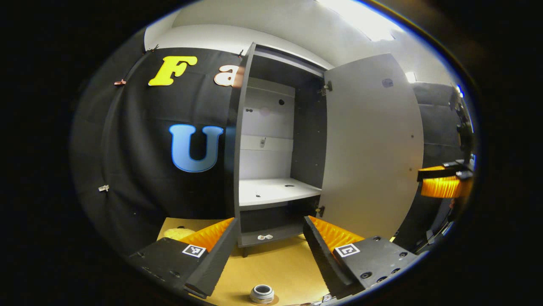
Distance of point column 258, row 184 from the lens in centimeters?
60.5 cm
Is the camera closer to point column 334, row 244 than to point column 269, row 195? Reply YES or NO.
YES
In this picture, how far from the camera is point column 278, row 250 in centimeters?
48.7 cm
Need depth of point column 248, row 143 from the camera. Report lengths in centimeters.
65.9 cm
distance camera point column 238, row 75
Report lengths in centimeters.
46.8 cm
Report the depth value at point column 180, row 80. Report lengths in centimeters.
60.4 cm
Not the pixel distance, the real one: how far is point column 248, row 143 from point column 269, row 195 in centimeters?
31.6 cm
